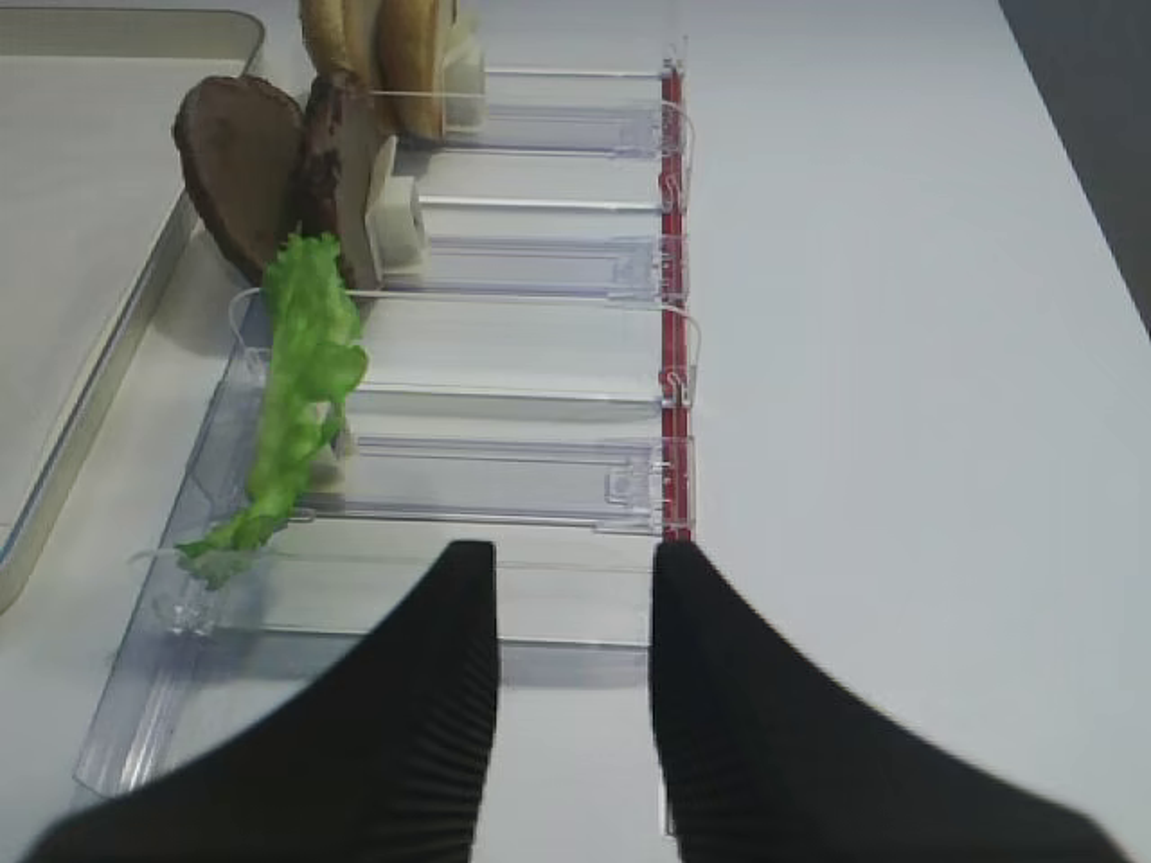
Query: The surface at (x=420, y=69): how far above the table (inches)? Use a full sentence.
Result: Measured up from the table, the surface at (x=420, y=69) is at 2.3 inches.
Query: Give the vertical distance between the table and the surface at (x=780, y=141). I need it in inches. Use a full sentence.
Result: Relative to the table, the height of the surface at (x=780, y=141) is 0.0 inches.
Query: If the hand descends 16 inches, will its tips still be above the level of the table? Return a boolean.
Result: False
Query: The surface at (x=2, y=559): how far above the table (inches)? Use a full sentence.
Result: Relative to the table, the height of the surface at (x=2, y=559) is 0.9 inches.
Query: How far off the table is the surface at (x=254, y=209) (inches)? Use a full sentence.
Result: Measured up from the table, the surface at (x=254, y=209) is at 2.3 inches.
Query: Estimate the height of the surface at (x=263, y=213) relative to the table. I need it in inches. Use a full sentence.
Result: The surface at (x=263, y=213) is 2.1 inches above the table.
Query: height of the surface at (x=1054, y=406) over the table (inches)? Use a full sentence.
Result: The surface at (x=1054, y=406) is 0.0 inches above the table.
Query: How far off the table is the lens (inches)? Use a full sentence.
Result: The camera is 11.2 inches above the table.
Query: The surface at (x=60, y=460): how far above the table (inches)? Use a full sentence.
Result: Relative to the table, the height of the surface at (x=60, y=460) is 0.7 inches.
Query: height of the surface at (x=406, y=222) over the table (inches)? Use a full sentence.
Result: The surface at (x=406, y=222) is 1.4 inches above the table.
